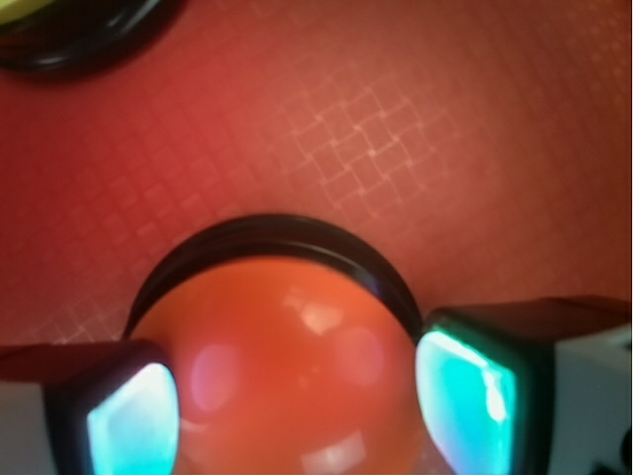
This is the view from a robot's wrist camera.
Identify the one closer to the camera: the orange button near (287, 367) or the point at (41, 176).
the orange button near (287, 367)

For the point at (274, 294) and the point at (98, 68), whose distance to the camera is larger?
the point at (98, 68)

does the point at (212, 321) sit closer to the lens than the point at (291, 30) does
yes

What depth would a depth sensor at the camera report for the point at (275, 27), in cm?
9.3 centimetres

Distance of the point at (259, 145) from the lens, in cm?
9.6 centimetres

